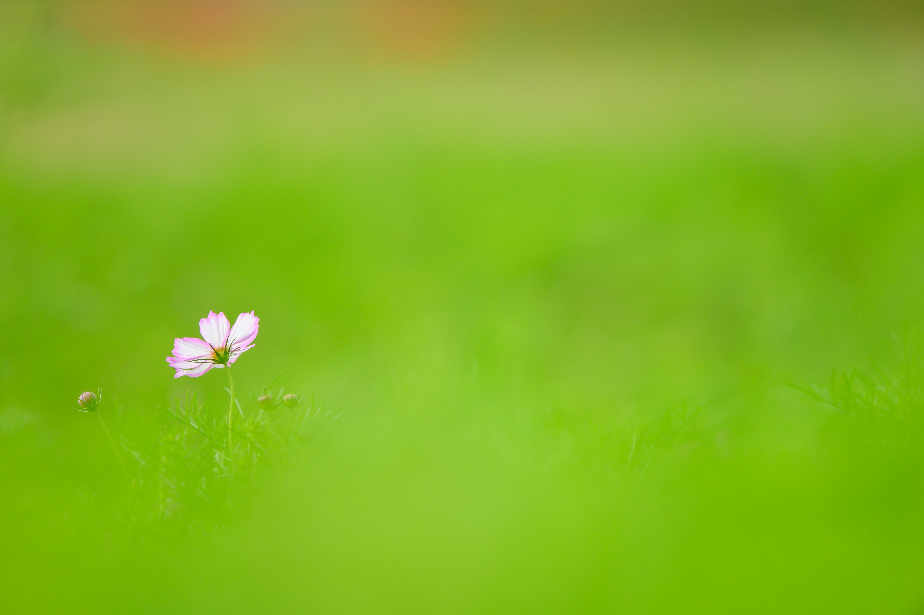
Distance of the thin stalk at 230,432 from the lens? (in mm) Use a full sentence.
The thin stalk at 230,432 is at a depth of 451 millimetres.
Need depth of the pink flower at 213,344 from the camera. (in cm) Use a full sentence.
The range from the camera to the pink flower at 213,344 is 45.8 centimetres.
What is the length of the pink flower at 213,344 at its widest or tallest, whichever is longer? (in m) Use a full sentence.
In the real world, the longest dimension of the pink flower at 213,344 is about 0.067 metres.
